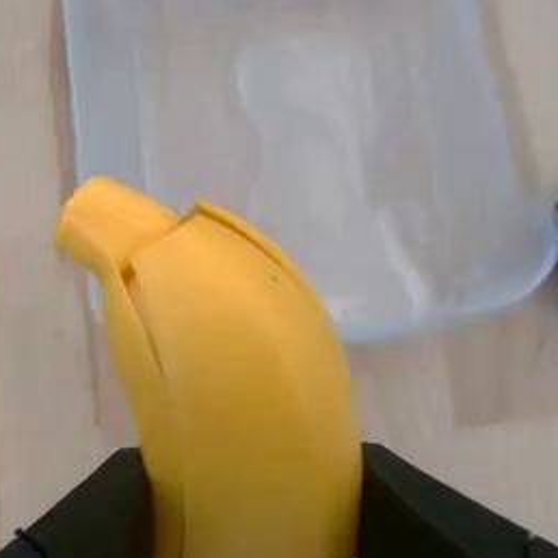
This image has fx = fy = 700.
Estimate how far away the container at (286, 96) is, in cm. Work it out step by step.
Real span ≈ 18.3 cm
Opposite edges: (76, 152), (509, 152)
Apparent span = 509 - 76 = 433 px
Distance from the camera = focal length · real span / apparent span = 700 · 18.3 / 433 = 29.6 cm
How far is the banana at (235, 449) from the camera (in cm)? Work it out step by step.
Real span ≈ 2.9 cm
Opposite edges: (146, 462), (358, 432)
Apparent span = √((358 - 146)² + (462 - 432)²) = 214 px
Distance from the camera = focal length · real span / apparent span = 700 · 2.9 / 214 = 9.5 cm
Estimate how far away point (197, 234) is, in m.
0.096
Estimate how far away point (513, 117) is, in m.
0.287
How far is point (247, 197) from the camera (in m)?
0.299
